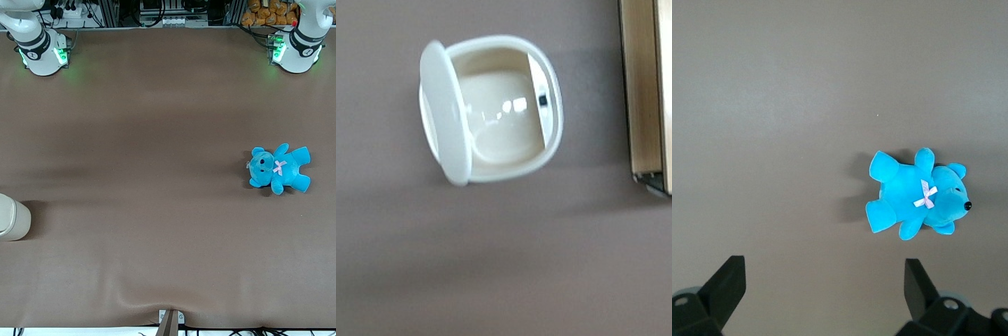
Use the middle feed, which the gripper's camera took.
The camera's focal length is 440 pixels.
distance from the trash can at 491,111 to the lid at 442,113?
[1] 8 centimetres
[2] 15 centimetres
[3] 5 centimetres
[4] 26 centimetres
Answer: [2] 15 centimetres
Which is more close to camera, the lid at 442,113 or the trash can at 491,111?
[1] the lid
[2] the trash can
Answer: [1] the lid
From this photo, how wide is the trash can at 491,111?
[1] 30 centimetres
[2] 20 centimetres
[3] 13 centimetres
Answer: [3] 13 centimetres
